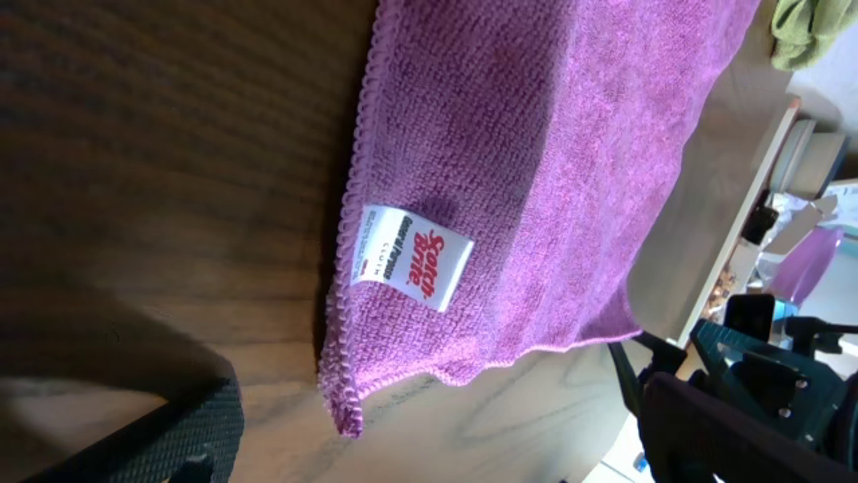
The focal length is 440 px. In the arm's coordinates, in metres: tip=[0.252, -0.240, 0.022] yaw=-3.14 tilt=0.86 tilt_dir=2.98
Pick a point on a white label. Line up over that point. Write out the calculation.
White label: pixel (412, 254)
Where the gripper would land: (354, 340)
Offset right in the picture ≈ 0.018 m
Offset up in the picture ≈ 0.019 m
Picture right, in the arm's axes = (cos(yaw), sin(yaw)) = (cos(-3.14), sin(-3.14)) = (-1.000, -0.002)
Picture up, in the arm's axes = (-sin(yaw), cos(yaw)) = (0.002, -1.000)
Move = offset right · picture right + offset up · picture up = 0.018 · (-1.000, -0.002) + 0.019 · (0.002, -1.000) = (-0.018, -0.019) m
Target = tip + move = (0.252, -0.240) + (-0.018, -0.019) = (0.234, -0.259) m
Length of the move = √((-0.018)² + (-0.019)²) = 0.026 m
Lined up to begin with (within 0.02 m)? 0.026 ≥ 0.02, so no
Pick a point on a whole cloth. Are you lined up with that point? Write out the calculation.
Whole cloth: pixel (531, 98)
Where the gripper would land: (354, 340)
Offset right in the picture ≈ 0.062 m
Offset up in the picture ≈ 0.049 m
Picture right, in the arm's axes = (cos(yaw), sin(yaw)) = (cos(-3.14), sin(-3.14)) = (-1.000, -0.002)
Picture up, in the arm's axes = (-sin(yaw), cos(yaw)) = (0.002, -1.000)
Move = offset right · picture right + offset up · picture up = 0.062 · (-1.000, -0.002) + 0.049 · (0.002, -1.000) = (-0.062, -0.049) m
Target = tip + move = (0.252, -0.240) + (-0.062, -0.049) = (0.190, -0.289) m
Length of the move = √((-0.062)² + (-0.049)²) = 0.079 m
Lined up (within 0.02 m)? 0.079 ≥ 0.02, so no
